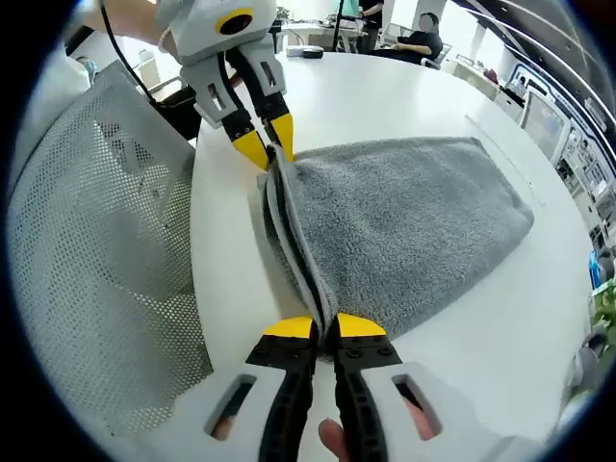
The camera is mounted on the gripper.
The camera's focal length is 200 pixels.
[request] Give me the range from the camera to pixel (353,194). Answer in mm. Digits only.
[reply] 172
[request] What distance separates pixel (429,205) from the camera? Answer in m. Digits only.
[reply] 0.173
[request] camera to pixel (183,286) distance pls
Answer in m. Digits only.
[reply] 0.134
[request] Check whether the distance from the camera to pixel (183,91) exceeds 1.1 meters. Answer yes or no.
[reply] no
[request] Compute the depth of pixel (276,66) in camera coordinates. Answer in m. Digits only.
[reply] 0.142
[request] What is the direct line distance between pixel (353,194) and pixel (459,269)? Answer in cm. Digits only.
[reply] 11.4
